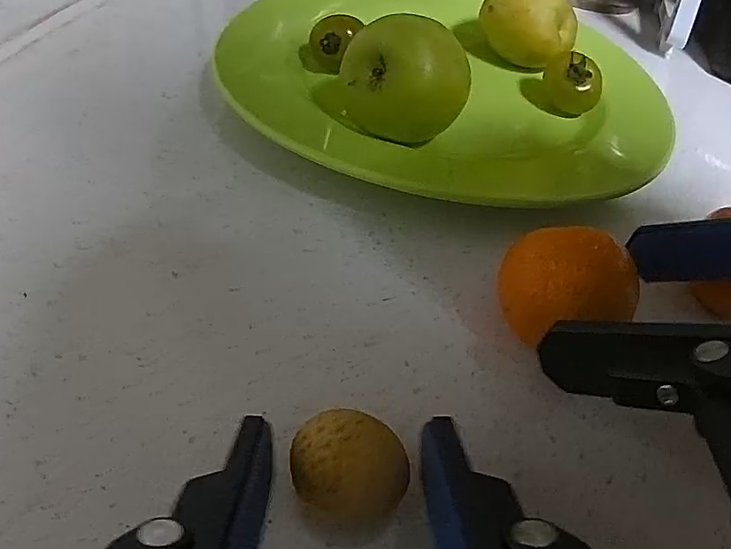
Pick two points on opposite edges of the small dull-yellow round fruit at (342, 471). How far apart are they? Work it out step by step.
Actual span ≈ 2.6 cm
Opposite edges: (289, 471), (410, 471)
Apparent span = 410 - 289 = 121 px
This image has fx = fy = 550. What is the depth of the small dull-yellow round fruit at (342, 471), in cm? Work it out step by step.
Distance = focal length · actual span / apparent span = 550 · 2.6 / 121 = 11.8 cm
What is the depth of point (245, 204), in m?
0.19
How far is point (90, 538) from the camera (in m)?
0.11
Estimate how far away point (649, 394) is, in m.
0.10
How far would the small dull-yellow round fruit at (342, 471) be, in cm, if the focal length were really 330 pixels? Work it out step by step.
Distance = focal length · actual span / apparent span = 330 · 2.6 / 121 = 7.1 cm
